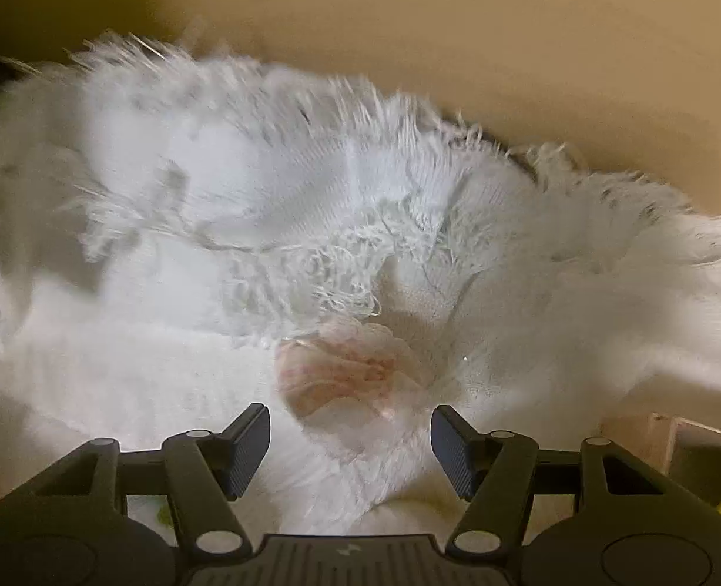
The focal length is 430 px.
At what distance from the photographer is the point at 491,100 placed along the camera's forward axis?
0.146 metres

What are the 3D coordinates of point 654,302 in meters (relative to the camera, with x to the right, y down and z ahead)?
(0.132, 0.003, 0.167)

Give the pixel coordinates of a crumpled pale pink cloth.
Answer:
[343, 372]

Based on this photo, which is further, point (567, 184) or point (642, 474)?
point (567, 184)

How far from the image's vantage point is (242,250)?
16.6 cm

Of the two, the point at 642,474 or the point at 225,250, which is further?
the point at 225,250

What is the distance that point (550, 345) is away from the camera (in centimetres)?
19.4

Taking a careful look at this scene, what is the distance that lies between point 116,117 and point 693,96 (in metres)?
0.209

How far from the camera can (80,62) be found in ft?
0.418

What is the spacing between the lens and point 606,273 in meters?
0.160

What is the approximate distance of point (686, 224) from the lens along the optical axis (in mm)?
150

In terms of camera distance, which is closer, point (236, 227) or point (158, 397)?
point (236, 227)

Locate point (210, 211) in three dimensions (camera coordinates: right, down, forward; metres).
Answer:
(-0.056, -0.031, 0.156)

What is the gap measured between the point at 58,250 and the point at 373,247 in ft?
0.532

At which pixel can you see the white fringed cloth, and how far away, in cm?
[284,195], 14.8 cm

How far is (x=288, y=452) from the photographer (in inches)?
7.76

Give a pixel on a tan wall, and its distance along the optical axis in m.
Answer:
[460,1], 0.116 m

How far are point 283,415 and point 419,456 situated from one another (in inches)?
2.65

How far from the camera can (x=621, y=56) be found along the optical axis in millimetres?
112

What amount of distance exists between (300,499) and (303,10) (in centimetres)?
20.4
